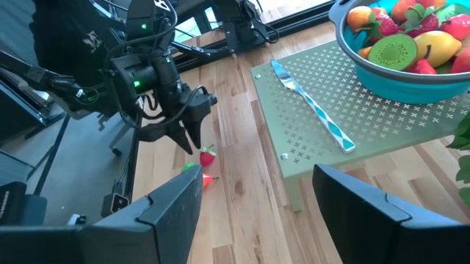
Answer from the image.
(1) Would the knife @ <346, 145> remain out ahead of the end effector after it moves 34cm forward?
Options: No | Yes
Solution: No
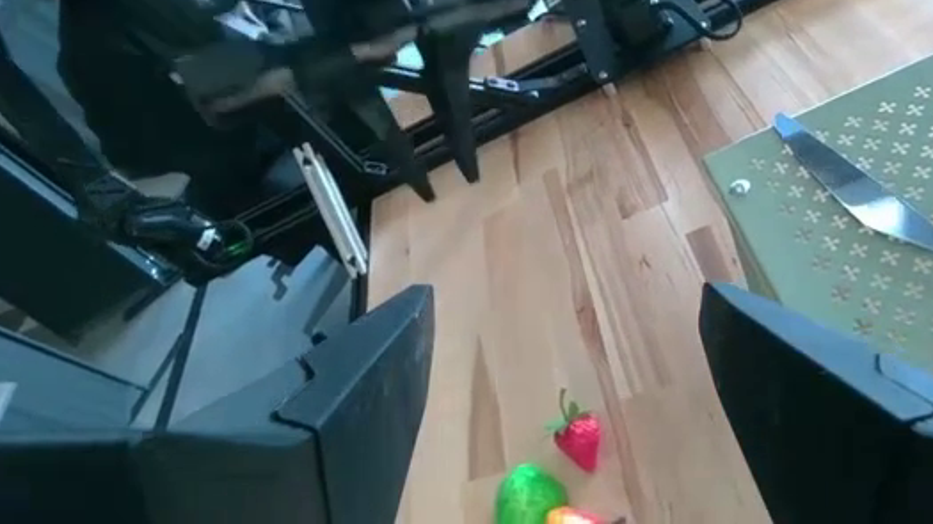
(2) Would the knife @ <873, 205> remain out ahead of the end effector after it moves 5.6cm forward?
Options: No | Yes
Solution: Yes
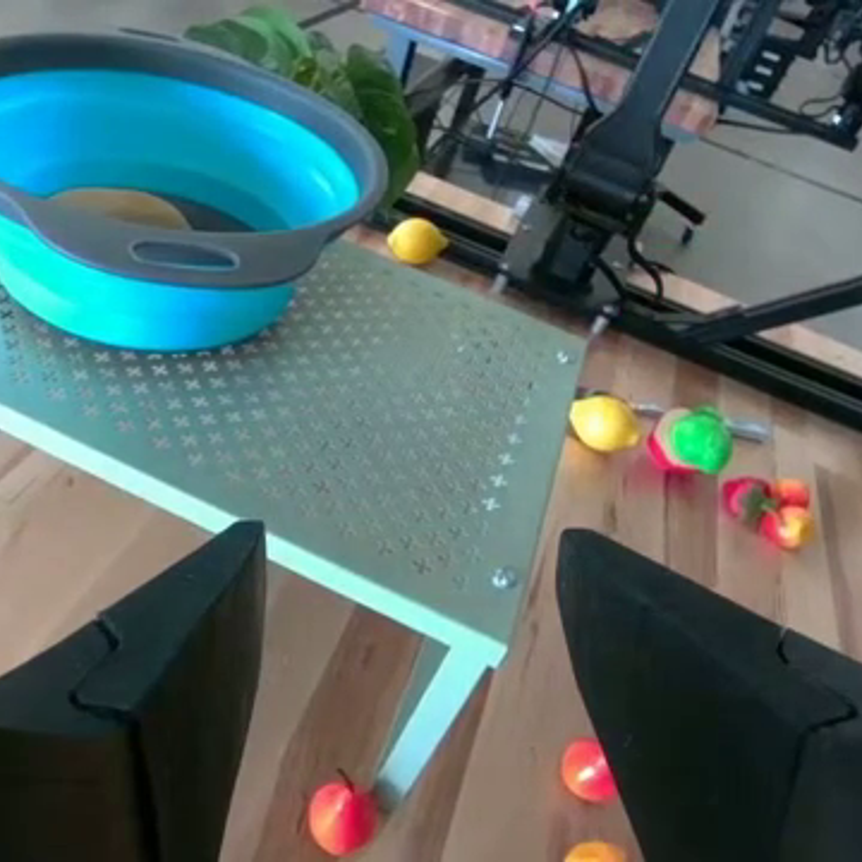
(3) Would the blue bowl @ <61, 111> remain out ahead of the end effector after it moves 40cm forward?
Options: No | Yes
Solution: No
